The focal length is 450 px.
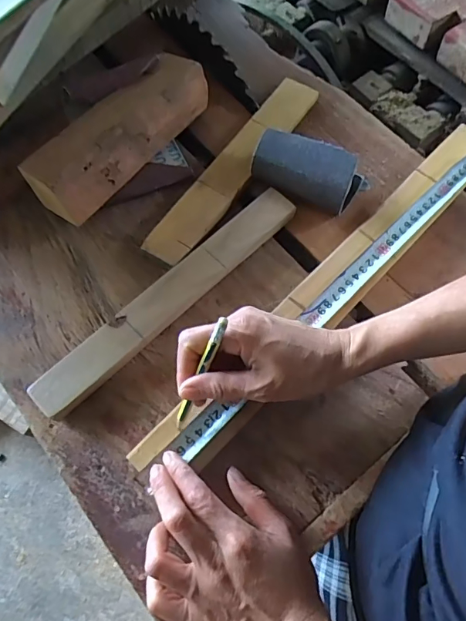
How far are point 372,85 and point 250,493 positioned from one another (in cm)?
58.4

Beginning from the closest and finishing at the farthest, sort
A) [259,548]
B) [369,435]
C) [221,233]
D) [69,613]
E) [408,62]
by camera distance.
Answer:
1. [259,548]
2. [369,435]
3. [221,233]
4. [408,62]
5. [69,613]

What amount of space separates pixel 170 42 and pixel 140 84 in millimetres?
162

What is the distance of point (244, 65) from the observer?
1.665ft

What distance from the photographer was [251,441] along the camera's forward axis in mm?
381

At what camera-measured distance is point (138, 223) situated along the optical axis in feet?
1.507

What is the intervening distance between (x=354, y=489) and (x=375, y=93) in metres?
0.542

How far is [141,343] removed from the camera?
1.304 ft

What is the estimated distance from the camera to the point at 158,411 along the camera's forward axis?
39.1 centimetres

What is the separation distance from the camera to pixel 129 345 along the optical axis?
39.6cm

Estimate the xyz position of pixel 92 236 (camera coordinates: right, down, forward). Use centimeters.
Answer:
(-14.0, -7.4, 45.3)

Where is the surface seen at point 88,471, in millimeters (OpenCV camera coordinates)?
(-119, 132, 372)

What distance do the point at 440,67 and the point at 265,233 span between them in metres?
0.394

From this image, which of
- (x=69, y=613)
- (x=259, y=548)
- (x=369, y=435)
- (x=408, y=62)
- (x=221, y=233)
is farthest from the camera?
(x=69, y=613)

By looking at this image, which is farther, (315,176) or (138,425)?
(315,176)

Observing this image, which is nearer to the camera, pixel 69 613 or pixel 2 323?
pixel 2 323

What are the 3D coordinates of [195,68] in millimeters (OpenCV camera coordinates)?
(-38, -248, 463)

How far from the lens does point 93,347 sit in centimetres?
39.5

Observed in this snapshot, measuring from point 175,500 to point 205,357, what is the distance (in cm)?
10.3

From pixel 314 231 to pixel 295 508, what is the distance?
0.854ft

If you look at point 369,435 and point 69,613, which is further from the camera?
point 69,613

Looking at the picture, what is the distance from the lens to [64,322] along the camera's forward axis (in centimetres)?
41.9

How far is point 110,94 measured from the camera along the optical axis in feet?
1.510
